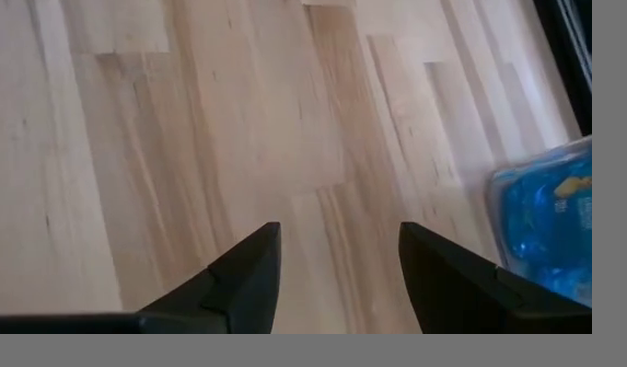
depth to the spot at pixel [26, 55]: 15.9 cm
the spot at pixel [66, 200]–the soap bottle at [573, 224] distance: 27.8 cm
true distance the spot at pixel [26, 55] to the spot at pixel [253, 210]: 12.1 cm
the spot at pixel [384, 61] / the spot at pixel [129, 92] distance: 16.3 cm
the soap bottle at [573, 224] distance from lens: 21.1 cm
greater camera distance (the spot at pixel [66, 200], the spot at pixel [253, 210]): The spot at pixel [253, 210]
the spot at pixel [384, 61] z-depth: 24.5 cm
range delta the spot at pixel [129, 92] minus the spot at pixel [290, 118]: -3.2 cm
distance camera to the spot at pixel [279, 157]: 19.5 cm
